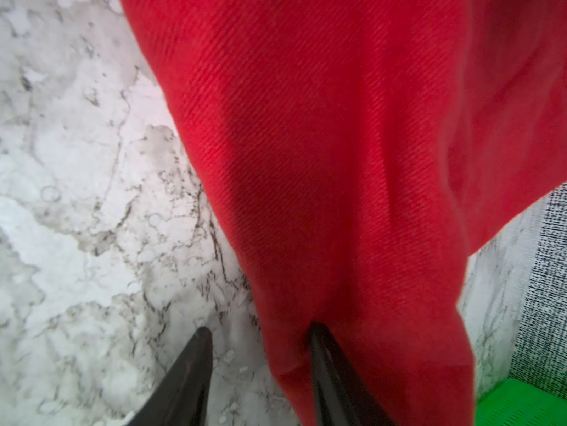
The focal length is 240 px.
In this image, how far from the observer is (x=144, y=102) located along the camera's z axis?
79 millimetres

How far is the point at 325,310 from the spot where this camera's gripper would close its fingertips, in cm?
2.8

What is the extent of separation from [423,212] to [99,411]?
5.63 inches

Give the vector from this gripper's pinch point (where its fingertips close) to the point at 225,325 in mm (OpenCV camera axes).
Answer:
(-20, 2, 18)

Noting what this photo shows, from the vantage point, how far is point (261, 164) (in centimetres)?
7.5

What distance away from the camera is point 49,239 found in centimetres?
7.1

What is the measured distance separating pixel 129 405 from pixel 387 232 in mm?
123

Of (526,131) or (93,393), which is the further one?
(526,131)

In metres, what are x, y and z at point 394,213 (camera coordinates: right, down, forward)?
(0.041, 0.000, 0.093)

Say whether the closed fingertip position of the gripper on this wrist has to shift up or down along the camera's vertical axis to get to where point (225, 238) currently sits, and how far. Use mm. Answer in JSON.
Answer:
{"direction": "up", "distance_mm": 38}

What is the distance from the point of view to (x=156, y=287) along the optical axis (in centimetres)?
9.2

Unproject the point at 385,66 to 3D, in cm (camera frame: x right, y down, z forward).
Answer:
(3.2, -4.3, 7.8)

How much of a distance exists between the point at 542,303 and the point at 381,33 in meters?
0.45

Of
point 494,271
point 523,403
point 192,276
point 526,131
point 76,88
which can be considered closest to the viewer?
point 76,88

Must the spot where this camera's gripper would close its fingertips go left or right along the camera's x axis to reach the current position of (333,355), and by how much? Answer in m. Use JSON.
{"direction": "right", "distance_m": 0.024}

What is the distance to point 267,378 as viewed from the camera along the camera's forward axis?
0.442ft

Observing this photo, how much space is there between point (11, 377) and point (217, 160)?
95mm

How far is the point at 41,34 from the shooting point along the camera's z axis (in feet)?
0.20

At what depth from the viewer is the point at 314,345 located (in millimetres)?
90

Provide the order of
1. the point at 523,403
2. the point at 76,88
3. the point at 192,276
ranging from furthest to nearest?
the point at 523,403
the point at 192,276
the point at 76,88

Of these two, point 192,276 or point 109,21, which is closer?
point 109,21

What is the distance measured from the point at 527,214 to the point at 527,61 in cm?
22.0

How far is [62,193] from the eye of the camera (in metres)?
0.07

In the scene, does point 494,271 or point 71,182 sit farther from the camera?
point 494,271

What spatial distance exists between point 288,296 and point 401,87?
0.254ft

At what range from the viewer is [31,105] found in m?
0.06

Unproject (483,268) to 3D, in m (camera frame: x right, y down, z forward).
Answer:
(0.203, 0.053, 0.266)
